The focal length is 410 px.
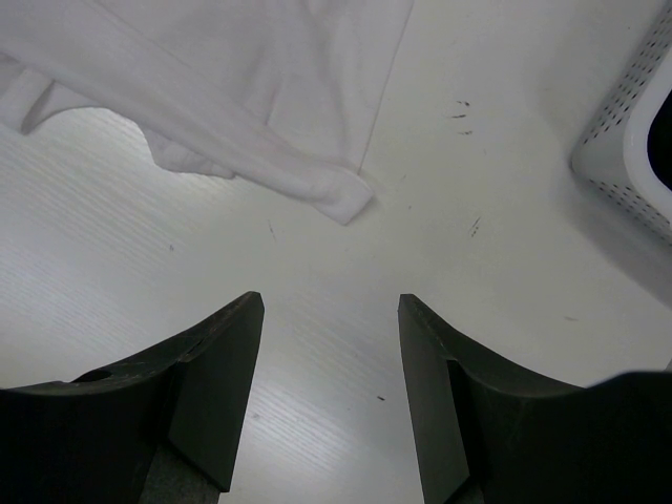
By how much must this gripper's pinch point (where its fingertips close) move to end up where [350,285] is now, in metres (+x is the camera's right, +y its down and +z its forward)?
(0.010, 0.009, 0.168)

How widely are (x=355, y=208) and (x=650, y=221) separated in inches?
9.11

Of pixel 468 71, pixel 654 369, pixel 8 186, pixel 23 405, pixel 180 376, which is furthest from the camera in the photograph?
pixel 654 369

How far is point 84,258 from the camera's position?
284 mm

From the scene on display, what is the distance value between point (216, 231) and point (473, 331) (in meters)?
0.217

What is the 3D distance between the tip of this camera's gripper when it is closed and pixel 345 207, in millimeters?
168

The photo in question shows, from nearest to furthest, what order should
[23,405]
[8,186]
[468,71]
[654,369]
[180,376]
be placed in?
[23,405]
[180,376]
[8,186]
[468,71]
[654,369]

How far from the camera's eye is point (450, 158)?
1.059 ft

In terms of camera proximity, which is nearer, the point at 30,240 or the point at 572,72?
the point at 30,240

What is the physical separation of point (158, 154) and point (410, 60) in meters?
0.198

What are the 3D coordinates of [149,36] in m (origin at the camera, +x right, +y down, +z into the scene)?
(-0.133, -0.145, 0.278)

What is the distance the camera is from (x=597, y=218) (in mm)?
348

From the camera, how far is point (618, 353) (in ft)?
1.189

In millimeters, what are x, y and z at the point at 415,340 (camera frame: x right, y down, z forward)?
(19, 26, 115)

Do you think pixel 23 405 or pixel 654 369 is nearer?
pixel 23 405

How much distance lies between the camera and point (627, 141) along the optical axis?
0.770 ft

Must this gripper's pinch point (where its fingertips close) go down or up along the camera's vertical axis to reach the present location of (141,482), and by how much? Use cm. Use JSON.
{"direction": "down", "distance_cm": 2.0}

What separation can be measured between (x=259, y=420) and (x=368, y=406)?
8.5 cm

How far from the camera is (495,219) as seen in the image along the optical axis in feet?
1.093

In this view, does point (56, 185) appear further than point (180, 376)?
Yes

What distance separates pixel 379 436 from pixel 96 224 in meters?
0.266

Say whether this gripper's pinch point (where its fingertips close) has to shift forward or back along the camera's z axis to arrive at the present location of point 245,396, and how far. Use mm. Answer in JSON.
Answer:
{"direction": "back", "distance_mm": 22}

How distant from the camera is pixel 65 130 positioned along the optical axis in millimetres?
275

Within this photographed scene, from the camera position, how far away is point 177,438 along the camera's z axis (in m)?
0.076

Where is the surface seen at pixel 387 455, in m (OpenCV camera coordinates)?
(0.035, 0.168, 0.334)

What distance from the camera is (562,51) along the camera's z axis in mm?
332

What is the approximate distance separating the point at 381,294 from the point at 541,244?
142 mm
